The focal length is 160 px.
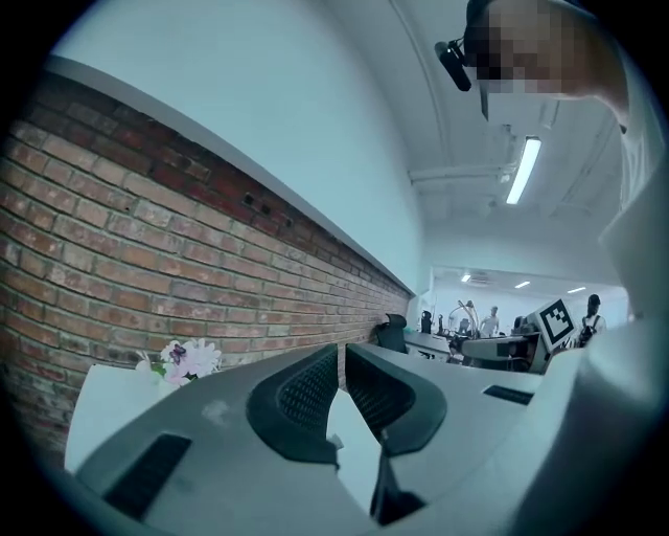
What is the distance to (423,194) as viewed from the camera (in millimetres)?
2432

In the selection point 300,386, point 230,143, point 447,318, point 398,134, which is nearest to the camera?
point 300,386

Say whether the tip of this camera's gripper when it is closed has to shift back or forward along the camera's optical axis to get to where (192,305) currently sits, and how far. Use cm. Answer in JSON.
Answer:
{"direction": "forward", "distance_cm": 26.7}

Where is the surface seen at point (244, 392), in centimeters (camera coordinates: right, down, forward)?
(-3.8, 5.1, 4.9)

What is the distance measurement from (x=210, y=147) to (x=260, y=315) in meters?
0.594

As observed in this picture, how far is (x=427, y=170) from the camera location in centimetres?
160.8

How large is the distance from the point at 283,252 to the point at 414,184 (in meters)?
2.159

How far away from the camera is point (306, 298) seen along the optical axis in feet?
2.513

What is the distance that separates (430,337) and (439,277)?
4.554 m

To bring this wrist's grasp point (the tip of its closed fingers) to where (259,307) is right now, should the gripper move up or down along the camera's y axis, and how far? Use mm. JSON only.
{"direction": "down", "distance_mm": 101}

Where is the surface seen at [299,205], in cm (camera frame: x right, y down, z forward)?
(-14.4, -24.3, 58.5)

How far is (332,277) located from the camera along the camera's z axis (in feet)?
3.026

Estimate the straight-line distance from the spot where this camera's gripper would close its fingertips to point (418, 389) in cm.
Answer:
6.4

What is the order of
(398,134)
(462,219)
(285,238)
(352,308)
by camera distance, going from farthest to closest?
1. (462,219)
2. (398,134)
3. (352,308)
4. (285,238)

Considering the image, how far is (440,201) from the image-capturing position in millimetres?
2465

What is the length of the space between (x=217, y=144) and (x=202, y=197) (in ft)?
0.534

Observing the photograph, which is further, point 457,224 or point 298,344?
point 457,224

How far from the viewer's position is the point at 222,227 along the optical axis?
1.431 ft

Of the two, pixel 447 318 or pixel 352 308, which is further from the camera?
pixel 447 318

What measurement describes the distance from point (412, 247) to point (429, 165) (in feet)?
3.984

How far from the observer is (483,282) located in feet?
15.619

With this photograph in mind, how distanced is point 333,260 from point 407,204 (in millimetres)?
1353

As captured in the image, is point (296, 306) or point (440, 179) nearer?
point (296, 306)

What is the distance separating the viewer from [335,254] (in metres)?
0.919

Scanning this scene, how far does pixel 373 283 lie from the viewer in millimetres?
1407

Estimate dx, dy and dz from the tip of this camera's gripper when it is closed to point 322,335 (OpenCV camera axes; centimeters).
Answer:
(-9.0, 34.7, 77.6)

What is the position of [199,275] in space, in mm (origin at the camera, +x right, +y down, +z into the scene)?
(-418, 25, 391)
